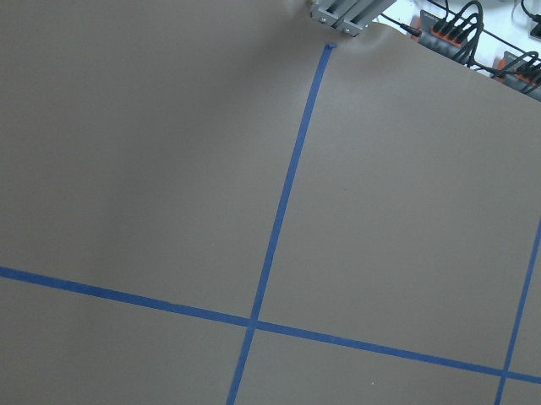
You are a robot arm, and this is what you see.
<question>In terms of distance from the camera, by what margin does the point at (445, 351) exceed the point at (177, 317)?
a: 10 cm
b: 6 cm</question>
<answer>a</answer>
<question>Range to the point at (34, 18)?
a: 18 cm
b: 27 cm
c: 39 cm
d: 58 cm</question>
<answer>c</answer>
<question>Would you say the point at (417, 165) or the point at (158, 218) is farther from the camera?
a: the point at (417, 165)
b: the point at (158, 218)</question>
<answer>a</answer>
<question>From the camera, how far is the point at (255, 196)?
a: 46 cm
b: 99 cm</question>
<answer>a</answer>
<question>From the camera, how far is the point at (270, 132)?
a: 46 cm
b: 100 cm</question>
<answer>a</answer>
